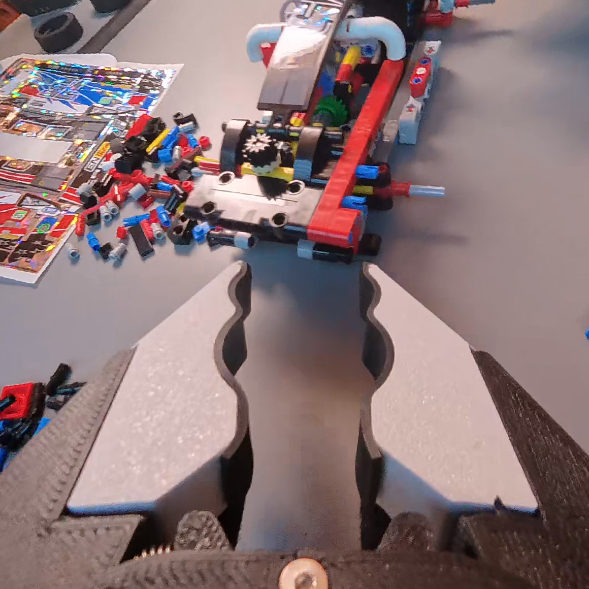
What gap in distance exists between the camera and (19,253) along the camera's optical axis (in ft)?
0.839

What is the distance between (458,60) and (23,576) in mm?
297

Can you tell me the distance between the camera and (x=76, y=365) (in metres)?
0.204

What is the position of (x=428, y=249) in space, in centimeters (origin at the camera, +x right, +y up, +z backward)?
(6.3, 2.0, -18.7)

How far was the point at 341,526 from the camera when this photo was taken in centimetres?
13.9

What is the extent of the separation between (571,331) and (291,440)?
115 millimetres

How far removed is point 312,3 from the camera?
0.604ft

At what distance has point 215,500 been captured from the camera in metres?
0.070

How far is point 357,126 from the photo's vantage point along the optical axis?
17.1 cm

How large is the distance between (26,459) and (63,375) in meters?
0.146

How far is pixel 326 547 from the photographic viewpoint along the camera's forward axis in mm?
137

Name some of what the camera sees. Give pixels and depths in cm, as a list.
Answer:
- dark end plate (247,203): 16.4 cm
- half-built car chassis (326,113): 20.1 cm
- long red beam (358,145): 16.7 cm

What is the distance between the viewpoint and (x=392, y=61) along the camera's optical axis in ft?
0.613

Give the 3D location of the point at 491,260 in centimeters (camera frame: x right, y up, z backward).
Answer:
(8.7, 1.4, -17.5)

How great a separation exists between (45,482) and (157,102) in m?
0.303
